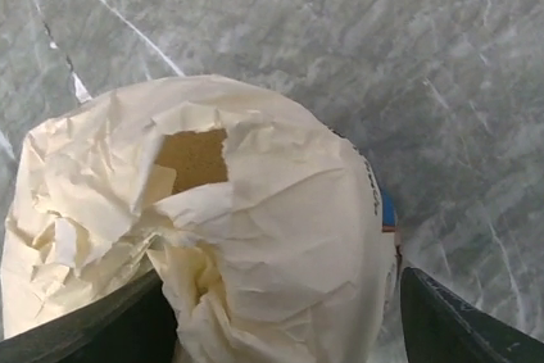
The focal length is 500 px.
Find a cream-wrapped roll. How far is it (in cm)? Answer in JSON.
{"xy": [204, 180], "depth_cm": 11.4}
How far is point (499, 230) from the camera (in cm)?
21.7
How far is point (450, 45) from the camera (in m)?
0.222
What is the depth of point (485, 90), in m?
0.219
